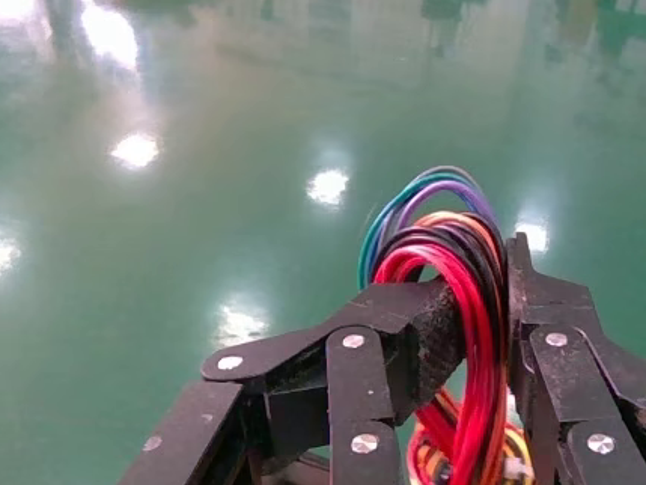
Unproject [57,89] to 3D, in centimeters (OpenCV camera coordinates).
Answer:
(-101.7, -60.1, 280.7)

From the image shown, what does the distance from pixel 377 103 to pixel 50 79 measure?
131.7 cm

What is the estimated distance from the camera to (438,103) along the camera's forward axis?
113.12 inches

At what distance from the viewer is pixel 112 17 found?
3.491 m

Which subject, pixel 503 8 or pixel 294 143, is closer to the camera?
pixel 294 143

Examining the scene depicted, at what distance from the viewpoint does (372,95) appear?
289.7cm

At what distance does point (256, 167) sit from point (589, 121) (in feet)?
4.914

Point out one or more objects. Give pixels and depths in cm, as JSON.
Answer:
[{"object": "green floor", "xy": [103, 178], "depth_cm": 230.7}]

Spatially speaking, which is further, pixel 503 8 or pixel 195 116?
pixel 503 8

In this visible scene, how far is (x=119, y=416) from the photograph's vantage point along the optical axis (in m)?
1.539

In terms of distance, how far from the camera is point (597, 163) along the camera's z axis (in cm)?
249.2

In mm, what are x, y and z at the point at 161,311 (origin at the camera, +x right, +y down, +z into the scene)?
(-404, 178, 1801)

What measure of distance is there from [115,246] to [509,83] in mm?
1977

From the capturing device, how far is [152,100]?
2780mm

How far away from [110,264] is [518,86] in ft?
6.698

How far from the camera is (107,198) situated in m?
2.211

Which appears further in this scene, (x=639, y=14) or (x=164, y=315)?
(x=639, y=14)

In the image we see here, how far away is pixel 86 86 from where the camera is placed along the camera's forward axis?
2.852 metres
